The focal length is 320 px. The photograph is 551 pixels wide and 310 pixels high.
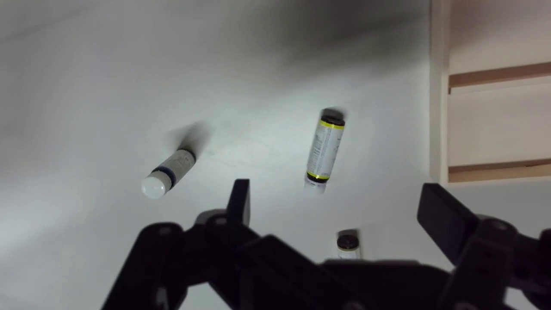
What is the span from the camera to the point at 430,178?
33.1cm

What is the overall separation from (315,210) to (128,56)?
0.823 feet

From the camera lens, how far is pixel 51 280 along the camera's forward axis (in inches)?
16.34

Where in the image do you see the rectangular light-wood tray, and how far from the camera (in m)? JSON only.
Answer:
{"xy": [439, 99], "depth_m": 0.282}

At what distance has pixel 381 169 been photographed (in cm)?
33.2

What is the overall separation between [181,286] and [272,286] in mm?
43

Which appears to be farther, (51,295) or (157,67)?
(51,295)

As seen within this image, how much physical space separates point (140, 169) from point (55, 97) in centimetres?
11.3

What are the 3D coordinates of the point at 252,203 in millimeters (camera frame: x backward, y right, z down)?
(-356, -28, 52)

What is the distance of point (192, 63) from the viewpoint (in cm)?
31.1

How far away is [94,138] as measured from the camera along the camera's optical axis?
13.57 inches

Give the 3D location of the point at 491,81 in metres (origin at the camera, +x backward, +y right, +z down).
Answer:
(-0.286, 0.194, -0.068)

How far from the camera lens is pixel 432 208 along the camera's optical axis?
0.148 meters

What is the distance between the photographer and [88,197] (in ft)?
1.212

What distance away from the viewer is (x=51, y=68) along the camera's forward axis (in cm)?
32.3

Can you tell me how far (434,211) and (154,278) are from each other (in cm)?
12.2

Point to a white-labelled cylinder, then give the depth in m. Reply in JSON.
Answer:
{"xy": [348, 246], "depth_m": 0.343}

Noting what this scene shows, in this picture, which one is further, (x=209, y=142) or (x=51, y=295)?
(x=51, y=295)

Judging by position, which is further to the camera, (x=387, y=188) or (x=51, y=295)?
(x=51, y=295)
